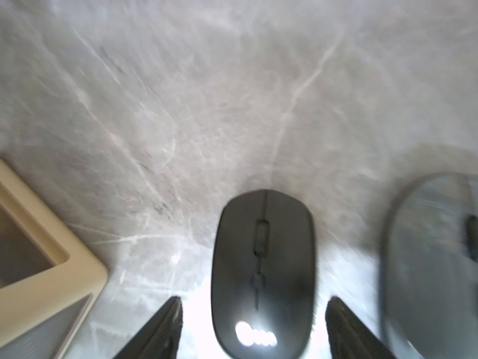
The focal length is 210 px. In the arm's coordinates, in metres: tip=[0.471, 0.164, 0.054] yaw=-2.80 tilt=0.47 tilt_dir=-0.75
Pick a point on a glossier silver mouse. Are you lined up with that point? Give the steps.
Glossier silver mouse: at (462, 277)
Where the gripper would land: (260, 294)
Gap right in the image ≈ 0.085 m
Gap up in the image ≈ 0.018 m
Image right, in the arm's axes = (cos(yaw), sin(yaw)) = (cos(-2.80), sin(-2.80)) = (-0.942, -0.335)
Image up, in the arm's axes = (-sin(yaw), cos(yaw)) = (0.335, -0.942)
Move = gap right × image right + gap up × image up = 0.085 × (-0.942, -0.335) + 0.018 × (0.335, -0.942) = (-0.074, -0.045) m
New position = tip + move = (0.471, 0.164) + (-0.074, -0.045) = (0.397, 0.119) m
Length of the move = √((-0.074)² + (-0.045)²) = 0.087 m
Lined up (within 0.02 m)? 0.087 ≥ 0.02, so no
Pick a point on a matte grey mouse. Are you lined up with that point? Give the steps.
Matte grey mouse: at (262, 277)
Where the gripper would land: (260, 294)
Gap right in the image ≈ 0.000 m
Gap up in the image ≈ 0.007 m
Image right, in the arm's axes = (cos(yaw), sin(yaw)) = (cos(-2.80), sin(-2.80)) = (-0.942, -0.335)
Image up, in the arm's axes = (-sin(yaw), cos(yaw)) = (0.335, -0.942)
Move = gap right × image right + gap up × image up = 0.000 × (-0.942, -0.335) + 0.007 × (0.335, -0.942) = (0.002, -0.007) m
New position = tip + move = (0.471, 0.164) + (0.002, -0.007) = (0.473, 0.157) m
Length of the move = √(0.002² + (-0.007)²) = 0.007 m
Lined up (within 0.02 m)? 0.007 < 0.02, so yes
